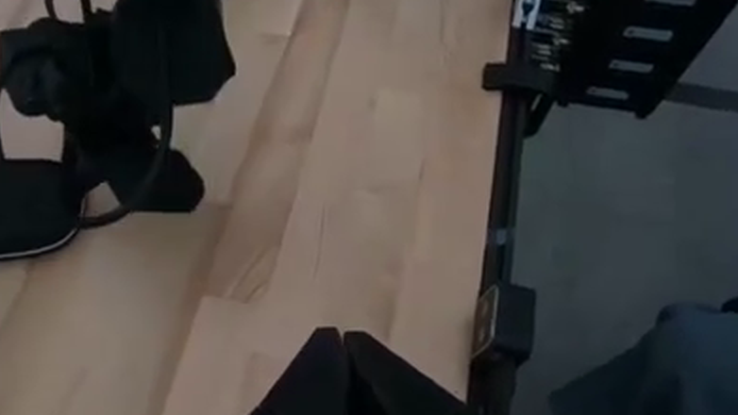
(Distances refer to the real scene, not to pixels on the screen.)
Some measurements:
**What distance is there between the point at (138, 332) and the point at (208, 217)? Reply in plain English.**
The estimated distance from the point at (208, 217) to the point at (138, 332) is 10.6 centimetres.

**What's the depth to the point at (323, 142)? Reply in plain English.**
The photo places the point at (323, 142) at a depth of 52.1 centimetres.

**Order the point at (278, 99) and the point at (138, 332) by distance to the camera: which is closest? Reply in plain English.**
Of the point at (278, 99) and the point at (138, 332), the one in front from the camera's view is the point at (138, 332).

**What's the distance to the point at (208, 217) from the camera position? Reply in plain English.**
The camera is separated from the point at (208, 217) by 47.3 centimetres.

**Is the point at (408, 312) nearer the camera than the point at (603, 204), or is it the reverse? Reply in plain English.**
Between the point at (408, 312) and the point at (603, 204), the one that comes first in depth is the point at (408, 312).

